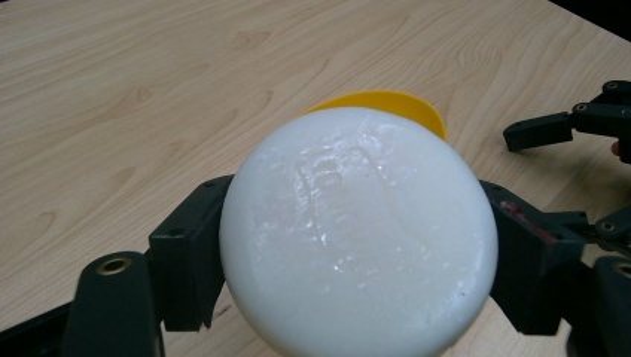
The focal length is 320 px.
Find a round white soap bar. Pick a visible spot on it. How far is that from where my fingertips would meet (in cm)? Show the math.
Where the fingertips would meet: at (343, 200), depth ≈ 11.4 cm
Round white soap bar: at (357, 235), depth ≈ 6.9 cm
Ahead = object depth − fingertip depth = 6.9 − 11.4 = -4.5 cm
Right of the fingertips ≈ -0.1 cm
Down from the fingertips ≈ 0.5 cm
Distance = √(ahead² + right² + down²) = √((-4.5)² + (-0.1)² + 0.5²) = 4.5 cm
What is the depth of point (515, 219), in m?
0.07
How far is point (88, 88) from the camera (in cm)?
24.8
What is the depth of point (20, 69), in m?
0.25
